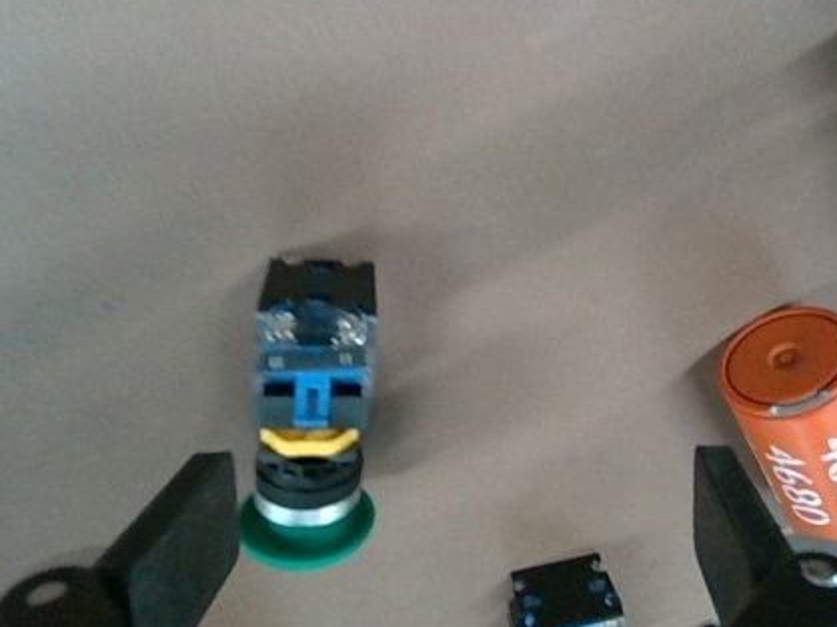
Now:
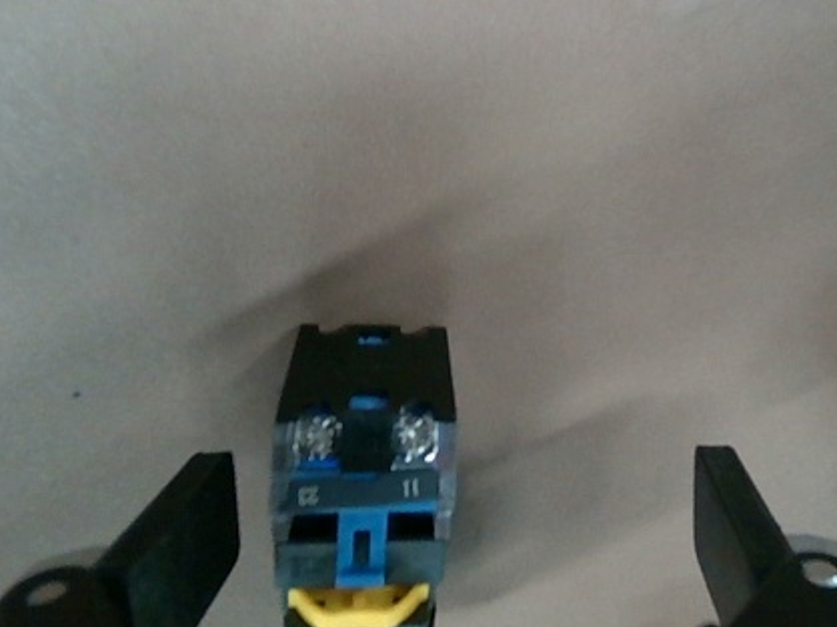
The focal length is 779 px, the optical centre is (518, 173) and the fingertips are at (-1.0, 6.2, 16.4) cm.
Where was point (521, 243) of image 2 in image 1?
[428, 204]
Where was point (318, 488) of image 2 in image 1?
[283, 357]
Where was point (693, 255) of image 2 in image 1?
[552, 216]
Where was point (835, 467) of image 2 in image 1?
[661, 377]
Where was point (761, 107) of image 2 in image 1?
[599, 112]
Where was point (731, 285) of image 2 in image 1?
[581, 240]
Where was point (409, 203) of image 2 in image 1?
[348, 173]
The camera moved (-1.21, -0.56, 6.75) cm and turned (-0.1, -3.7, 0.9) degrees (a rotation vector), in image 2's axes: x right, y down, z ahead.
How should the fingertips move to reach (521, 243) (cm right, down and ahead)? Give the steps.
Same point in image 1: (428, 204)
Lens distortion: small
With the camera's turn undone = (428, 204) rotated by (0.1, 3.7, -0.9) degrees = (479, 203)
Shift in x = 479 - 521 = -42 px
Pixels from centre = 479 - 518 = -39 px
Depth = (focal length * move right - pixels from centre * move ahead) / shift = (779 * (-1.21) - (-39) * 6.75) / (-42) = (-942.59 - (-263.25)) / (-42) = -679.34 / (-42) = 16.2 cm
Right of the camera = (x - centre x) * depth / focal length = (521 - 518) * 16.2 / 779 = 0.1 cm
Down from the camera = (y - centre y) * depth / focal length = (243 - 173) * 16.2 / 779 = 1.5 cm
From the fingertips = (right, down, depth) - fingertips = (0.1, 1.5, 16.2) - (-1.0, 6.2, 16.4) = (1.1, -4.7, -0.2) cm
Between the fingers? no
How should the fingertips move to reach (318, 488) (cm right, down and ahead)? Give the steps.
Same point in image 1: (283, 357)
Lens distortion: small
With the camera's turn undone = (283, 357) rotated by (0.1, 3.7, -0.9) degrees = (340, 356)
Shift in y = 356 - 488 = -132 px
Pixels from centre = 356 - 173 = 183 px
Depth = (focal length * move down - pixels from centre * move ahead) / shift = (779 * (-0.56) - 183 * 6.75) / (-132) = (-436.24 - 1235.25) / (-132) = -1671.49 / (-132) = 12.7 cm
Right of the camera = (x - centre x) * depth / focal length = (318 - 518) * 12.7 / 779 = -3.3 cm
Down from the camera = (y - centre y) * depth / focal length = (488 - 173) * 12.7 / 779 = 5.1 cm
From the fingertips = (right, down, depth) - fingertips = (-3.3, 5.1, 12.7) - (-1.0, 6.2, 16.4) = (-2.3, -1.1, -3.7) cm
Between the fingers? maybe
